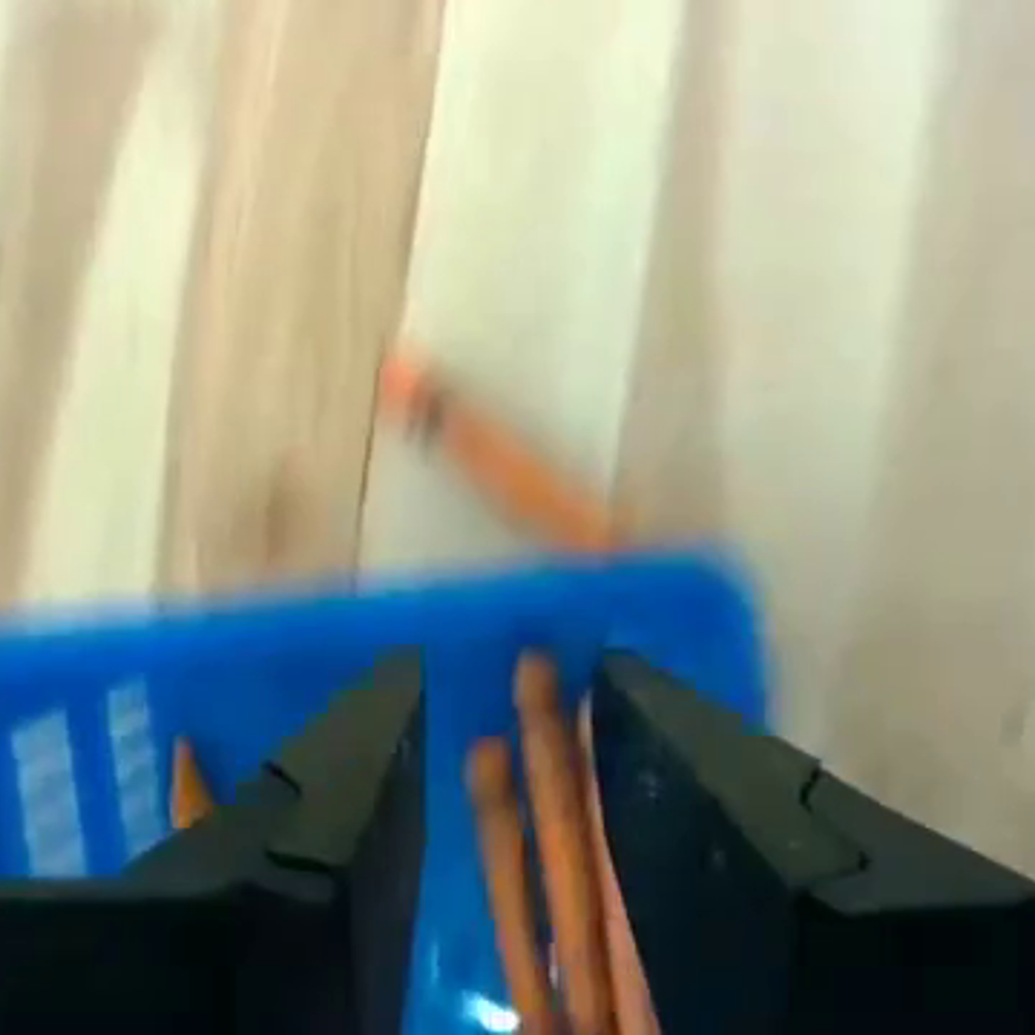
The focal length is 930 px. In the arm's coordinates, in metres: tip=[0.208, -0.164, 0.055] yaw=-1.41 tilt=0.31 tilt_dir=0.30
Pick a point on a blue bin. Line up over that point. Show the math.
Blue bin: at (64, 694)
Spot straight below the gripper: (498, 610)
Error right in the image ~ -0.070 m
Error up in the image ~ -0.009 m
Image right, in the arm's axes = (cos(yaw), sin(yaw)) = (cos(-1.41), sin(-1.41)) = (0.160, -0.987)
Image up, in the arm's axes = (-sin(yaw), cos(yaw)) = (0.987, 0.160)
Move = error right * image right + error up * image up = -0.070 * (0.160, -0.987) + (-0.009) * (0.987, 0.160) = (-0.020, 0.068) m
Goal = tip + move = (0.208, -0.164) + (-0.020, 0.068) = (0.188, -0.096) m
Distance to move = sqrt((-0.020)**2 + 0.068**2) = 0.071 m
Lined up before moving (within 0.02 m)? 0.071 >= 0.02, so no
